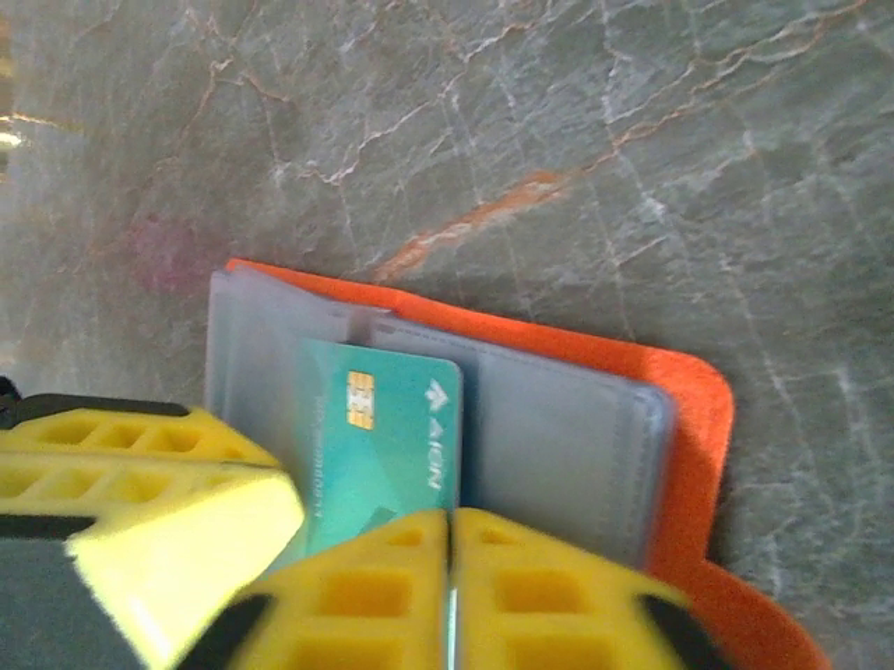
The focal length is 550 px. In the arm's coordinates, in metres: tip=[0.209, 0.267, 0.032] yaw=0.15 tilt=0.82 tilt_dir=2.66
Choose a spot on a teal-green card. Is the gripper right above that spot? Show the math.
Teal-green card: pixel (377, 418)
Spot straight below the gripper: (512, 510)
Error right in the picture ≈ -0.017 m
Error up in the picture ≈ 0.019 m
Picture right, in the arm's axes = (cos(yaw), sin(yaw)) = (cos(0.15), sin(0.15)) = (0.989, 0.149)
Picture up, in the arm's axes = (-sin(yaw), cos(yaw)) = (-0.149, 0.989)
Move = error right × picture right + error up × picture up = -0.017 × (0.989, 0.149) + 0.019 × (-0.149, 0.989) = (-0.020, 0.016) m
Target = tip + move = (0.209, 0.267) + (-0.020, 0.016) = (0.189, 0.283) m
Length of the move = √((-0.020)² + 0.016²) = 0.026 m
Lined up (within 0.02 m)? 0.026 ≥ 0.02, so no
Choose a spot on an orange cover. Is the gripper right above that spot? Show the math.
Orange cover: pixel (756, 631)
Spot straight below the gripper: (512, 510)
Error right in the picture ≈ 0.043 m
Error up in the picture ≈ -0.008 m
Picture right, in the arm's axes = (cos(yaw), sin(yaw)) = (cos(0.15), sin(0.15)) = (0.989, 0.149)
Picture up, in the arm's axes = (-sin(yaw), cos(yaw)) = (-0.149, 0.989)
Move = error right × picture right + error up × picture up = 0.043 × (0.989, 0.149) + (-0.008) × (-0.149, 0.989) = (0.044, -0.002) m
Target = tip + move = (0.209, 0.267) + (0.044, -0.002) = (0.253, 0.265) m
Length of the move = √(0.044² + (-0.002)²) = 0.044 m
Lined up (within 0.02 m)? 0.044 ≥ 0.02, so no
